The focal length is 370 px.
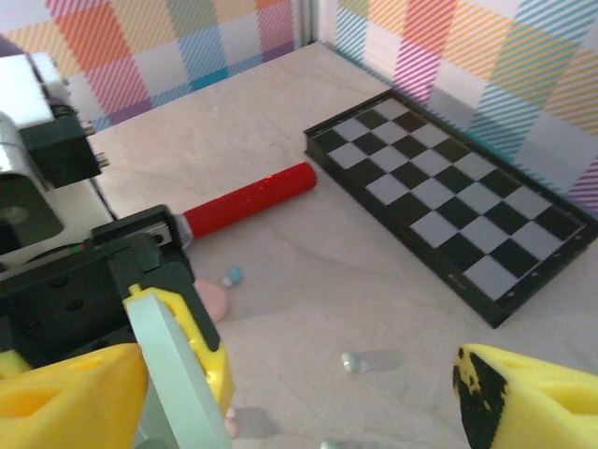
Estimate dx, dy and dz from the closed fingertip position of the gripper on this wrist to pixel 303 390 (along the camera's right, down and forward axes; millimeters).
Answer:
(7, 131, 277)

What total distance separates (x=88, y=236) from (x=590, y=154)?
22.70 inches

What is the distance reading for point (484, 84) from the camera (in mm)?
546

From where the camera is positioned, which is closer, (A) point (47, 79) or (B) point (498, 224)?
(A) point (47, 79)

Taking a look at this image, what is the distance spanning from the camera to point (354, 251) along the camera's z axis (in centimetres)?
46.6

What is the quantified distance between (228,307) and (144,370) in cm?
34.4

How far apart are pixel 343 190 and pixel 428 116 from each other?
17.8 centimetres

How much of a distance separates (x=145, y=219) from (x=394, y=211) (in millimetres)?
343

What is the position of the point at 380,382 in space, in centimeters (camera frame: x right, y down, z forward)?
(8.7, 15.9, 37.1)

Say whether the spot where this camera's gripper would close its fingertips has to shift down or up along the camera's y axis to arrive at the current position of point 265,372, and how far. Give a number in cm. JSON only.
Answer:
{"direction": "down", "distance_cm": 11.8}

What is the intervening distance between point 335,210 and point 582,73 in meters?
0.339

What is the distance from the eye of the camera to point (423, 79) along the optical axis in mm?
636

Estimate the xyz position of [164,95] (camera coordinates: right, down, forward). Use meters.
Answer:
(-0.261, -0.261, 0.735)

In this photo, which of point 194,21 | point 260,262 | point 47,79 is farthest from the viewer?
point 194,21

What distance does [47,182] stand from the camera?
113 mm

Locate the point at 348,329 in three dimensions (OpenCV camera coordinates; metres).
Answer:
(0.059, 0.115, 0.405)

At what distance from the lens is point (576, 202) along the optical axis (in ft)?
1.690

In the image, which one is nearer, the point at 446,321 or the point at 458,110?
the point at 446,321

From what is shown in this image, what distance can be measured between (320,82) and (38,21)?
0.459 metres

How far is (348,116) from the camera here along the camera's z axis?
567 millimetres

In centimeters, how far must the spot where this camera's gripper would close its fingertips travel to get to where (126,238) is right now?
9.6

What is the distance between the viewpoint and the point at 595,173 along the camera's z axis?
47.7 centimetres

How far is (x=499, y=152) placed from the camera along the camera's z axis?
1.901ft

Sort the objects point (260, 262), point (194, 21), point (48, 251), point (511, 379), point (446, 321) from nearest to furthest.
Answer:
1. point (511, 379)
2. point (48, 251)
3. point (446, 321)
4. point (260, 262)
5. point (194, 21)

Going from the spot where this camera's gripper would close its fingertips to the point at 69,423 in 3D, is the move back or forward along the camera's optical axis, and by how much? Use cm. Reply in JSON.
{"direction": "back", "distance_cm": 2.9}

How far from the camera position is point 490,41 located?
509mm

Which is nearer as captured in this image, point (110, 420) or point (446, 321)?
point (110, 420)
